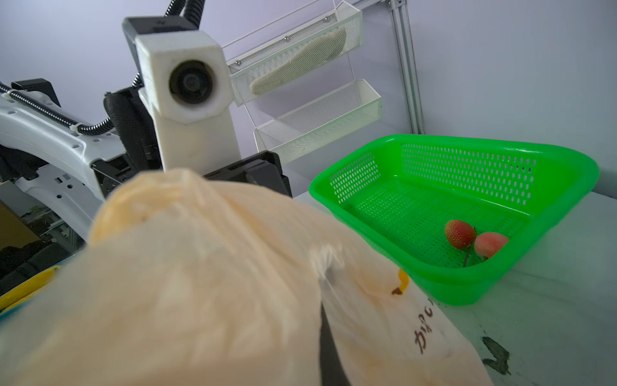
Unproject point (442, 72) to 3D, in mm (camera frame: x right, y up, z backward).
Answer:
(346, 268, -542)

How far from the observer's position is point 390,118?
703 mm

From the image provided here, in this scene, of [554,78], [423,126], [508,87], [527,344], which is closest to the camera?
[527,344]

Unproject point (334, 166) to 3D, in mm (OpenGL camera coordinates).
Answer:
(71, 45, -527)

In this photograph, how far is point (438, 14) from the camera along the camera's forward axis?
0.492 m

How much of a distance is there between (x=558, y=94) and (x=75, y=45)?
981 millimetres

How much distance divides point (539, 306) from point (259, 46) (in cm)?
68.6

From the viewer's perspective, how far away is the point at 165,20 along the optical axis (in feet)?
0.328

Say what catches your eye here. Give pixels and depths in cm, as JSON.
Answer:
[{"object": "green basket", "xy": [500, 143], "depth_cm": 33.8}, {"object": "strawberry", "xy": [460, 234], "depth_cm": 31.6}]

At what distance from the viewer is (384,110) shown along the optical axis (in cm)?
69.0

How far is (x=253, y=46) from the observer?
0.571 m

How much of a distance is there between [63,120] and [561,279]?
622 mm

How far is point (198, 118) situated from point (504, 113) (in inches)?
22.28

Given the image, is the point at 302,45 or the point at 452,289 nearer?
the point at 452,289

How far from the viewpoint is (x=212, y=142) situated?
13.2cm

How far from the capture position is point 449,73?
0.526 meters

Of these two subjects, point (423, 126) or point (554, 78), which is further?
point (423, 126)

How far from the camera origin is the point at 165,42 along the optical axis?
90 millimetres
